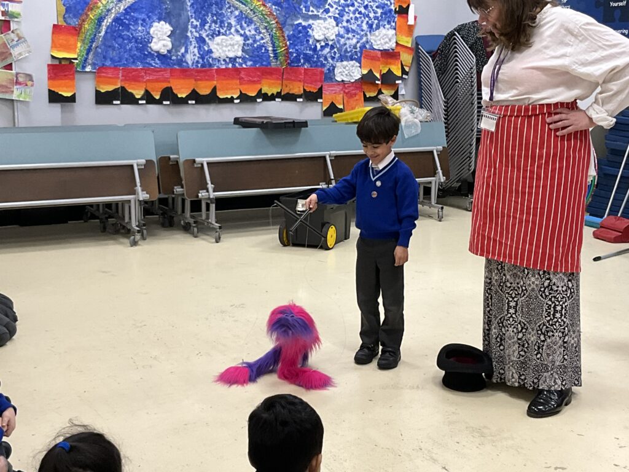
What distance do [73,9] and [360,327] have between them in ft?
13.6

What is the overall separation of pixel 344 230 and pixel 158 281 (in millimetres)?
1743

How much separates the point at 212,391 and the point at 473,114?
4.96 meters

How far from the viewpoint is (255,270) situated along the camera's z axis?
5008 mm

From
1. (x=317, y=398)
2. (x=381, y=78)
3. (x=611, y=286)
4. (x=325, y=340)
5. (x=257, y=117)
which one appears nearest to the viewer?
(x=317, y=398)

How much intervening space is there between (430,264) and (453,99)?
2913 mm

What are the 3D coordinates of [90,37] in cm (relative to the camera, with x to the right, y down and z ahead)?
(-186, -165, 656)

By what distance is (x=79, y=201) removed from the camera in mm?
5609

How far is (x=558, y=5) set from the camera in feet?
9.22

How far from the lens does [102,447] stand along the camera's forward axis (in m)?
1.33

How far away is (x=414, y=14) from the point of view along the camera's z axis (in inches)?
319

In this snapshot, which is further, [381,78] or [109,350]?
[381,78]

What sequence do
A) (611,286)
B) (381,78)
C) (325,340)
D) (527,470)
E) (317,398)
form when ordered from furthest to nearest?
(381,78) → (611,286) → (325,340) → (317,398) → (527,470)

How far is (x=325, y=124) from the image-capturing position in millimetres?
6836

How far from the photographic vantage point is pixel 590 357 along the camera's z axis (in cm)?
352

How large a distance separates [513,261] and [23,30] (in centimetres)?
490

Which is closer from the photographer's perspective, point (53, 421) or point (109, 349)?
point (53, 421)

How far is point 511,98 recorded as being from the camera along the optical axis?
2.84 metres

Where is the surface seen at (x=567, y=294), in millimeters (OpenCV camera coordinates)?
(926, 212, 2883)

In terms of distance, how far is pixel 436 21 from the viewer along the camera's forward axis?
8.29m

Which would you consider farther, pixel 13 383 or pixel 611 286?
pixel 611 286

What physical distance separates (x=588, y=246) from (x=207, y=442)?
13.1 ft

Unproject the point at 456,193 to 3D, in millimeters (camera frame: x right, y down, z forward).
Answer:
(1479, -440, 8242)
